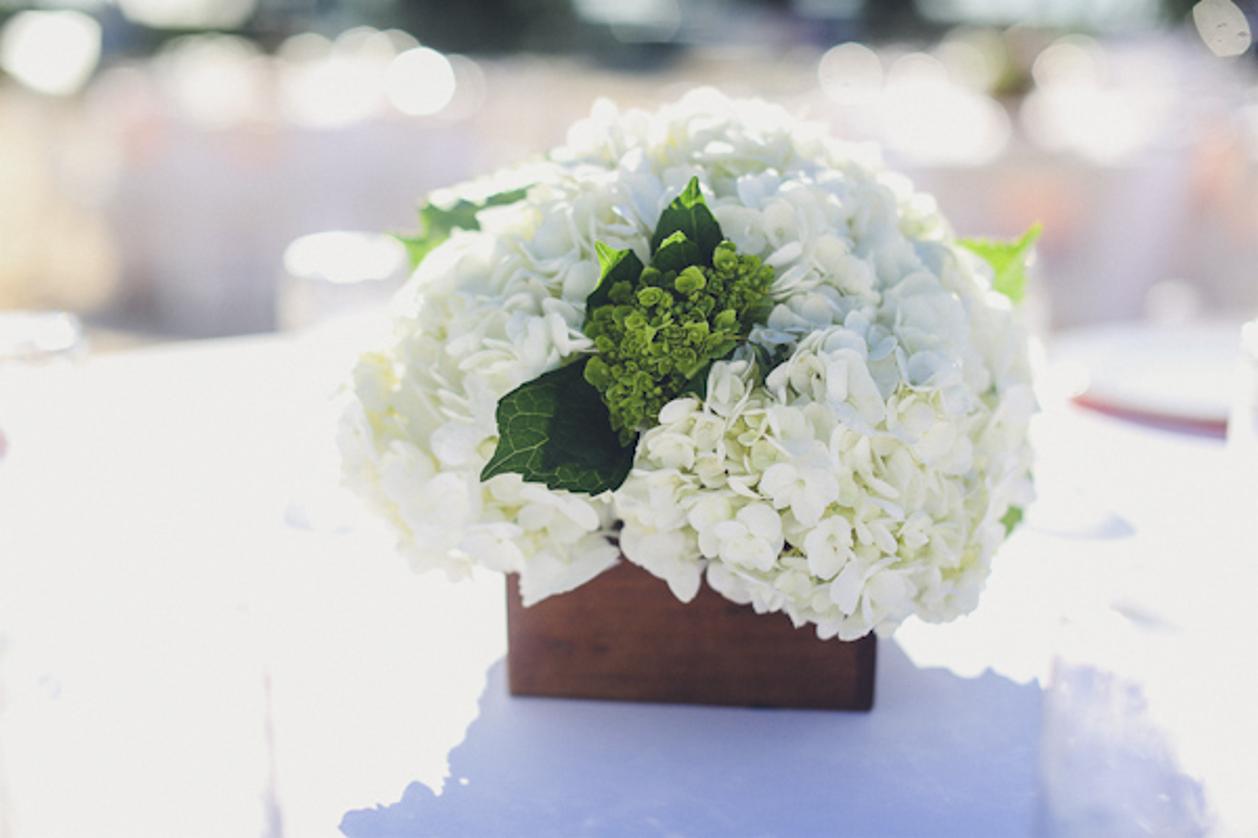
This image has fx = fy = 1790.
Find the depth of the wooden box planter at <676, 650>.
27.9 in
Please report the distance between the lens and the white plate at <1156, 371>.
43.9 in
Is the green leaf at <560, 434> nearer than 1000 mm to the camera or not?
Yes
